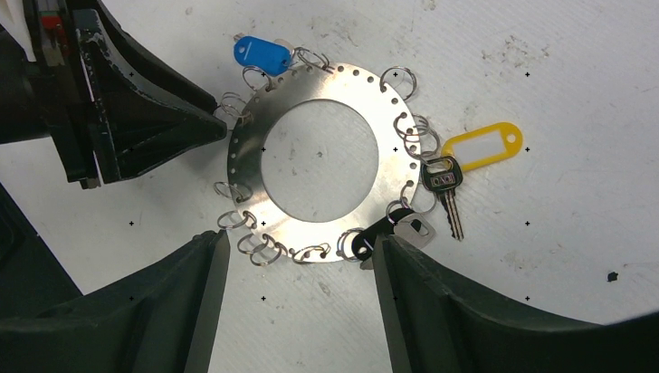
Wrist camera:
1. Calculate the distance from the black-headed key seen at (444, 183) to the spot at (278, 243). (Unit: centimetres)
about 11.9 cm
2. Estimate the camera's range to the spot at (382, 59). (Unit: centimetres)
about 27.1 cm
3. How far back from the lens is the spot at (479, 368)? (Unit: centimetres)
about 6.3 cm
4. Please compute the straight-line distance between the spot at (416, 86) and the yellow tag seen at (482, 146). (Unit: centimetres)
about 5.7 cm
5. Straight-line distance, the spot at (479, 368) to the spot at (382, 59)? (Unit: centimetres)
about 23.8 cm
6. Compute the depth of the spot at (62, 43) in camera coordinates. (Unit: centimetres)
about 16.8 cm
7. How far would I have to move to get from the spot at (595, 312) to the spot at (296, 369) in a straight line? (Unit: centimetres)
about 18.6 cm
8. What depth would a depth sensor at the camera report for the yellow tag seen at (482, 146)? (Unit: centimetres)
about 25.0 cm
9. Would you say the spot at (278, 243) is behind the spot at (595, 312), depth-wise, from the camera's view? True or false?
true
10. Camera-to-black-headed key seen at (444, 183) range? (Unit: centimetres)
about 24.9 cm
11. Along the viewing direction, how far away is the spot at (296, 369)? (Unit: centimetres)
about 26.8 cm
